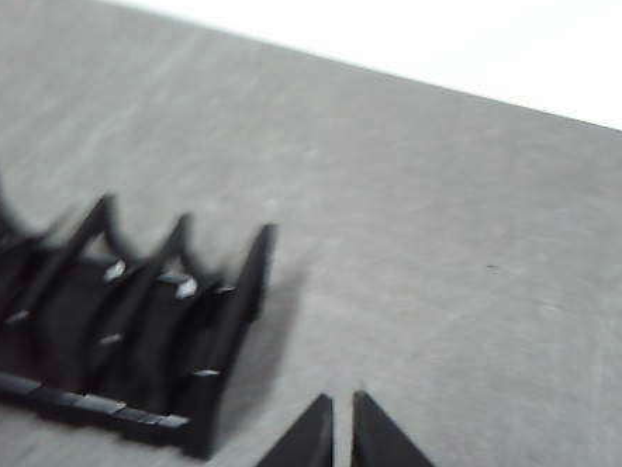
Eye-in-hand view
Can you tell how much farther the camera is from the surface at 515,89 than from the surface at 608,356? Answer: roughly 26.9 cm
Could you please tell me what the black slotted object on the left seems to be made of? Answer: It seems to be made of black plastic.
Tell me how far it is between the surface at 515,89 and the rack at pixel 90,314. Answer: roughly 54.6 cm
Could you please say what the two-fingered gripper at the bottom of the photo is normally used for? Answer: It is normally used for grasping and moving objects.
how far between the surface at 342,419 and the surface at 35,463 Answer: roughly 16.9 cm
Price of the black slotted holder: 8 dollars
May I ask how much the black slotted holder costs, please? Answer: 8 dollars
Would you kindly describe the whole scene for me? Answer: A black rack-like object with upright dividers sits on a mottled grey surface at the left, partly out of view. The dark tips of a gripper show at the bottom edge, and a bright white area lies beyond the surface at the top. The picture is somewhat blurry.
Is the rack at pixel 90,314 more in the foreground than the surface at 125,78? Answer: yep
